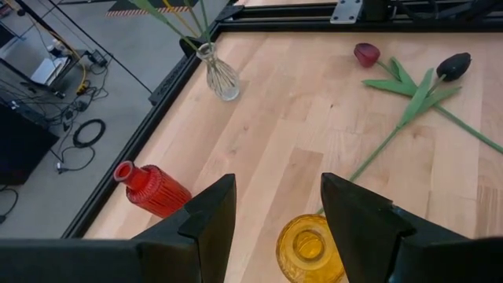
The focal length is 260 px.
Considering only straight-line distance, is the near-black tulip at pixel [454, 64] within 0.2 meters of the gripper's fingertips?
no
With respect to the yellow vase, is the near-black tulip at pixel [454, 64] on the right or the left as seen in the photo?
right
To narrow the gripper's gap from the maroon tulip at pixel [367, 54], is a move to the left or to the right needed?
right
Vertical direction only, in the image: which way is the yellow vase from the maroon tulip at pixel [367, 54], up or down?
down
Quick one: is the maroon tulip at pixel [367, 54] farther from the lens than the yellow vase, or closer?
farther
